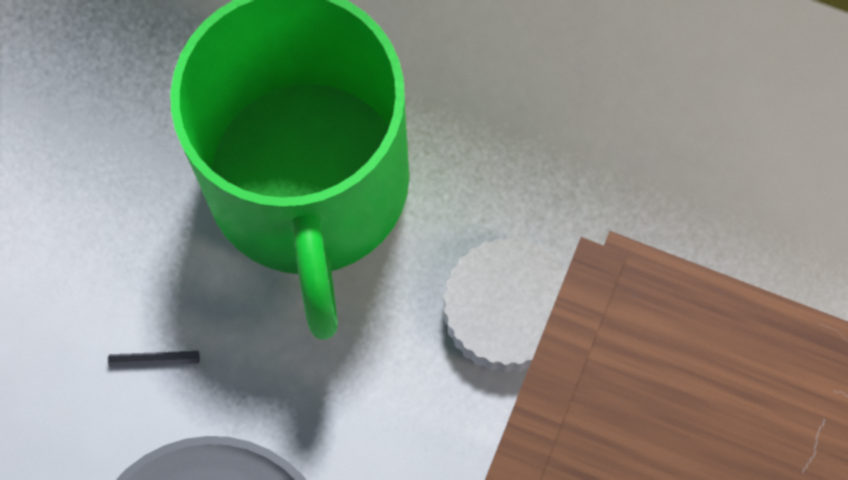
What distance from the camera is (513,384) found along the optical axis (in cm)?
64.6

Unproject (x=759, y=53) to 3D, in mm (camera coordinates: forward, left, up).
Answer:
(682, -135, 75)

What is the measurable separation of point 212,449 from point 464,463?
95 mm

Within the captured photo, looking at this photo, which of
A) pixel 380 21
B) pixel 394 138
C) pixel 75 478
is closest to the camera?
pixel 394 138

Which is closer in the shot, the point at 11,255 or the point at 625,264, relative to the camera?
the point at 625,264

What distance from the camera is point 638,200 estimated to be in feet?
2.183

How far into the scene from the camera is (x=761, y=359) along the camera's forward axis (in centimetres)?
33.6

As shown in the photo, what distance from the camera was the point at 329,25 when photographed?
614mm

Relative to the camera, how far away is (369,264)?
2.163 feet

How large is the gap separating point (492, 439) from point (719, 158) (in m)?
0.144

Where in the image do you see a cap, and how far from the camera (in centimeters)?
(501, 302), 63.8 centimeters

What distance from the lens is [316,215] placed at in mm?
586

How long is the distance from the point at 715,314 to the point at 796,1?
37.8cm

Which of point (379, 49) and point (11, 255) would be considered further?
point (11, 255)

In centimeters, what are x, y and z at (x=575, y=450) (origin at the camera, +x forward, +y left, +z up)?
(33.1, -3.0, -4.1)

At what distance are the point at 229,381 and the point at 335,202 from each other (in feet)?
0.342

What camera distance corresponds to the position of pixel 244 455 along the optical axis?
2.018ft

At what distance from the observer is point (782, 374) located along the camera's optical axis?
0.335 meters
